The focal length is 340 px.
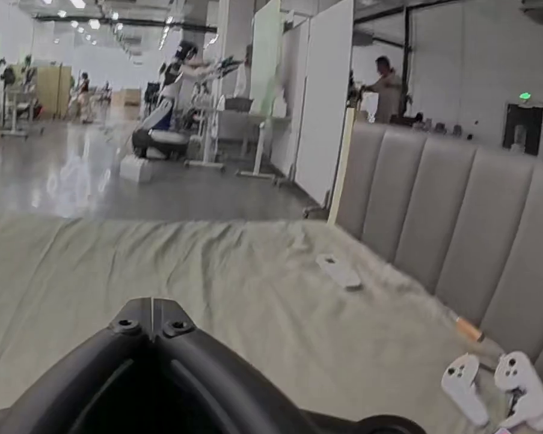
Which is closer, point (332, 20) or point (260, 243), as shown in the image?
point (260, 243)

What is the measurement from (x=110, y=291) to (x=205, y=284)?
193 mm

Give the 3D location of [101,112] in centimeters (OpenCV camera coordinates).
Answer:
(-339.0, -211.0, 604.6)

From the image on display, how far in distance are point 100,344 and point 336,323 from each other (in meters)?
0.619

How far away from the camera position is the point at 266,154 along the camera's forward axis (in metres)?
4.687

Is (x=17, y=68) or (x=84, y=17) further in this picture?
(x=84, y=17)

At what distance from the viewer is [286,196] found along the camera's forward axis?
3.395 metres

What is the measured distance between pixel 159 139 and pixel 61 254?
3.467 m

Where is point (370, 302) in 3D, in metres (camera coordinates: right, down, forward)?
(0.221, 0.185, 0.735)

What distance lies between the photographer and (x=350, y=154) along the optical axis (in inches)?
43.84

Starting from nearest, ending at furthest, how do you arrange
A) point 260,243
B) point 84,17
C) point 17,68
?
point 260,243
point 17,68
point 84,17

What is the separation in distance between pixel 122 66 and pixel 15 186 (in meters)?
4.992

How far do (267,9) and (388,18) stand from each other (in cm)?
599.5

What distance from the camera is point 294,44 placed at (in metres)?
3.615

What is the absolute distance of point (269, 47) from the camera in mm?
3789

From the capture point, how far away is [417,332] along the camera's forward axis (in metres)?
0.643

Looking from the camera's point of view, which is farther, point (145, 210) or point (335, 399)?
point (145, 210)

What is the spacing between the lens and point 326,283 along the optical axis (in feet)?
2.587

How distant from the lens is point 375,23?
840.5 cm

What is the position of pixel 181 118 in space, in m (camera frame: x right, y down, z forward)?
(-1.237, -1.379, 4.533)

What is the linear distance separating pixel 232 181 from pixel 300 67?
4.744ft

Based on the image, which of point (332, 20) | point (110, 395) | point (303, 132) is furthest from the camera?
point (303, 132)

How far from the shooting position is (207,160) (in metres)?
4.074
